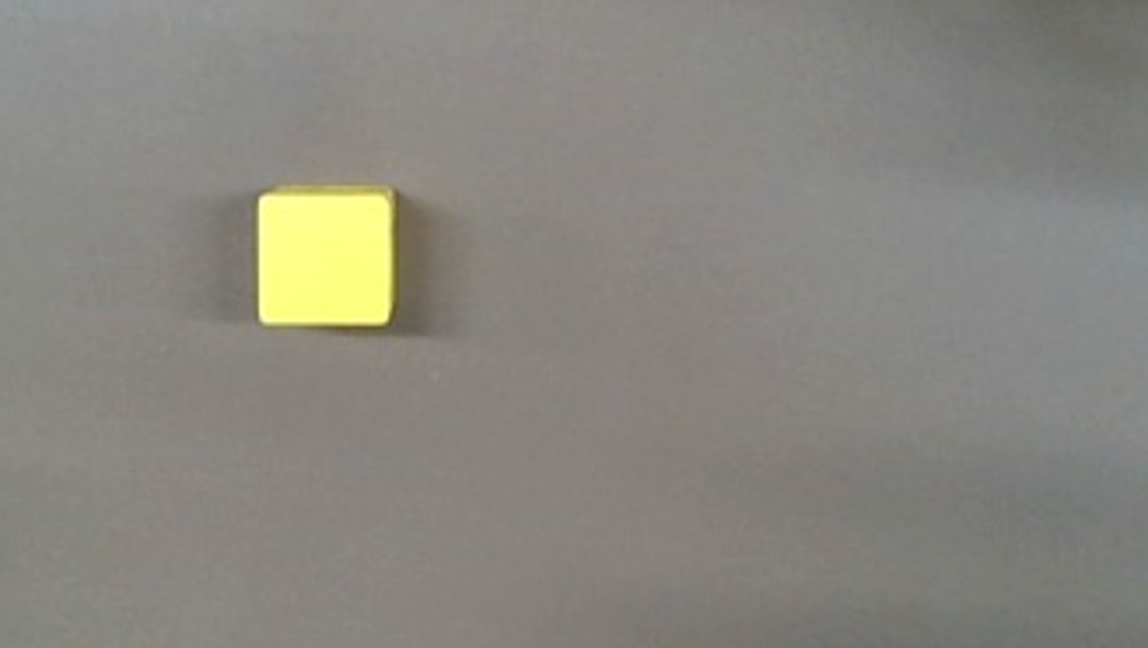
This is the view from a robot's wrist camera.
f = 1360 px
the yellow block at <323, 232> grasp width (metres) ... 0.051
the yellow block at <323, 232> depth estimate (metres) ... 0.511
